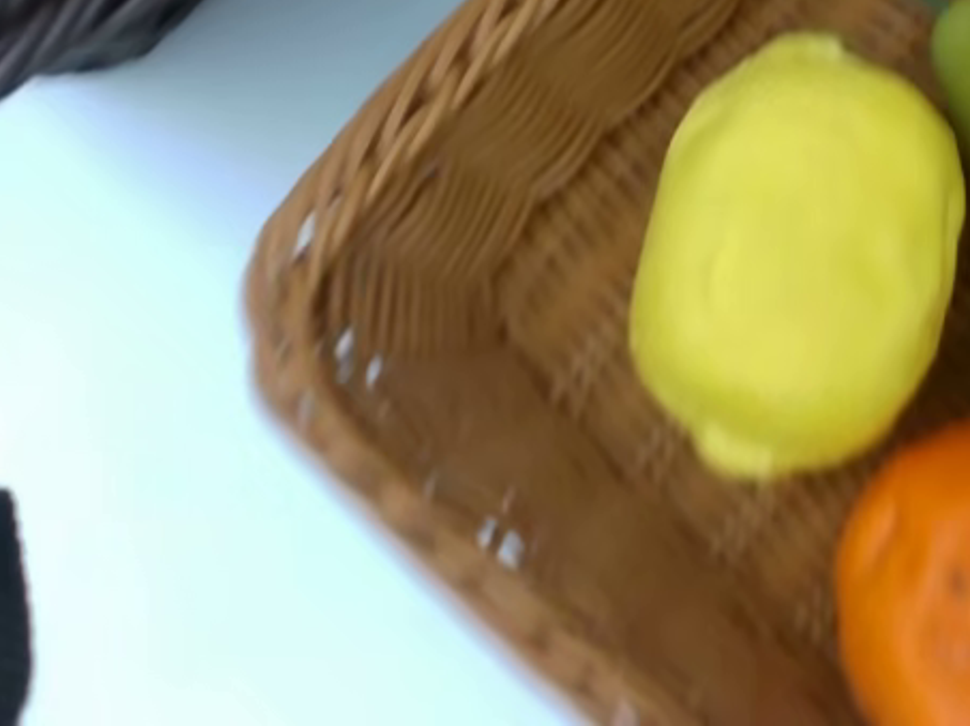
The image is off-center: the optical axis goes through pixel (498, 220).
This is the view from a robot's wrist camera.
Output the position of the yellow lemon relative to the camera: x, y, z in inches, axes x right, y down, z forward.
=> (2.0, 0.4, 8.9)
